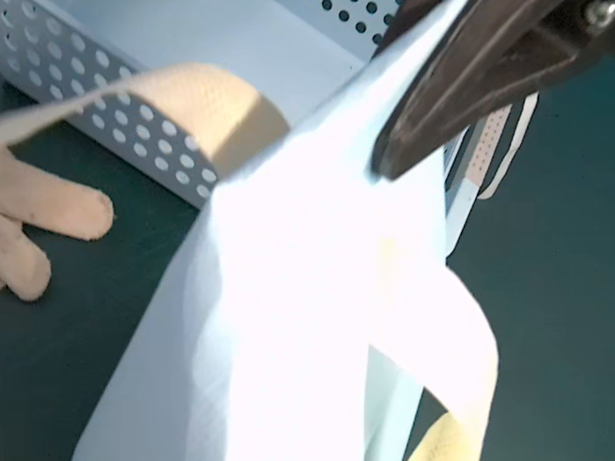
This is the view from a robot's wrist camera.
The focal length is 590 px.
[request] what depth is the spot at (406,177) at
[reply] 136 mm
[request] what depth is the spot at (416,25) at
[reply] 125 mm
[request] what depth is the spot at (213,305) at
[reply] 87 mm
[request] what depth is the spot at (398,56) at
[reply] 122 mm
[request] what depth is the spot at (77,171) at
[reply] 358 mm
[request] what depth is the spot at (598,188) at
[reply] 534 mm
